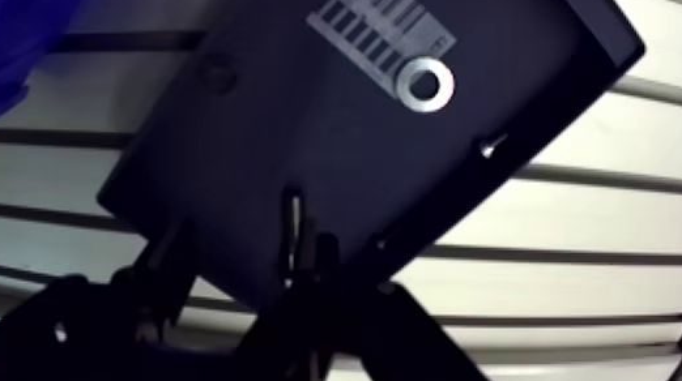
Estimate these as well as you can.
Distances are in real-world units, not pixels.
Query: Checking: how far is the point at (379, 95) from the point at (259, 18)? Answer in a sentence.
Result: The distance of the point at (379, 95) from the point at (259, 18) is about 6 centimeters.
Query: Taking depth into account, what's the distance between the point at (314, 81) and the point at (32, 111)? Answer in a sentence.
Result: distance from the point at (314, 81) to the point at (32, 111) is roughly 15 centimeters
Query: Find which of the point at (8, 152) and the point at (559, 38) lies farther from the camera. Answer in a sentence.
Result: Between the point at (8, 152) and the point at (559, 38), the object deeper in the scene is the point at (8, 152).
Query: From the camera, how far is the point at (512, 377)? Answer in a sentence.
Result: The camera's distance to the point at (512, 377) comes out to 29 centimeters.
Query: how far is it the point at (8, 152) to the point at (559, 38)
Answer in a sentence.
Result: The segment joining the point at (8, 152) and the point at (559, 38) has a length of 28 centimeters.
